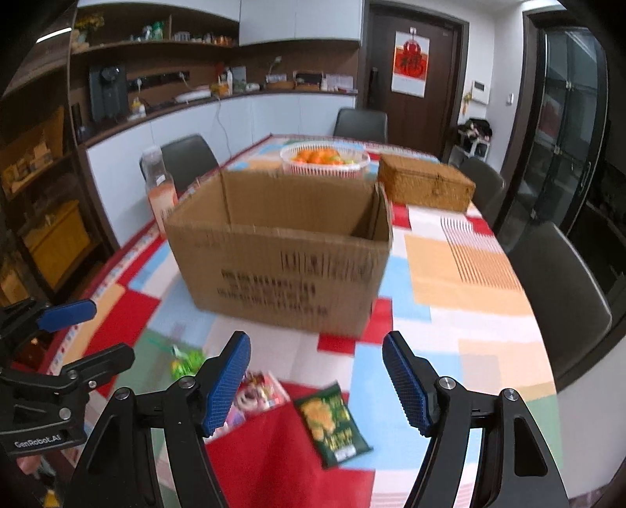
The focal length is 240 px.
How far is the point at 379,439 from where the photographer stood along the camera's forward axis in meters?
0.201

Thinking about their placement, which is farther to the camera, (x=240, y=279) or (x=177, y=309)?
(x=177, y=309)

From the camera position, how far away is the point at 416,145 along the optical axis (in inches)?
82.57

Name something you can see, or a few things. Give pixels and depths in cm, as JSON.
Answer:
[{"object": "open cardboard box", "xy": [281, 253], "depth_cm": 21.1}, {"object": "patchwork tablecloth", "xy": [461, 266], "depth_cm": 40.7}, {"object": "wicker box", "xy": [427, 181], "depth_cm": 52.2}, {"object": "pink-white packet", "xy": [259, 392], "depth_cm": 22.7}, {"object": "dark green chip packet", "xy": [331, 420], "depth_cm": 21.0}]

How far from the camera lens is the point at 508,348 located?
272mm

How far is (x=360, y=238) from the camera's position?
353 millimetres

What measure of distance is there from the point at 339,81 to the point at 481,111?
1.363 meters

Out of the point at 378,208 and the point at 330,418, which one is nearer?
the point at 330,418

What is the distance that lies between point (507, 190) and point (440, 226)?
1624mm

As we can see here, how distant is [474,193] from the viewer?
0.686 m

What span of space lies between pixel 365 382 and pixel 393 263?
0.723ft

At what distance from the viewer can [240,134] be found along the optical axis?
1661 mm

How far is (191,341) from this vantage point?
27.8 cm

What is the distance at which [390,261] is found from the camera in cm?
40.7

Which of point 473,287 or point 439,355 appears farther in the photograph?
point 473,287

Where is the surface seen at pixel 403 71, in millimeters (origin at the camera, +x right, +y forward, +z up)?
(821, 1587, 1867)

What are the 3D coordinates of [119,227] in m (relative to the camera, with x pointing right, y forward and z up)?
(-0.883, 0.804, 0.187)

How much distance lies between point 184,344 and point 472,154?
2278mm
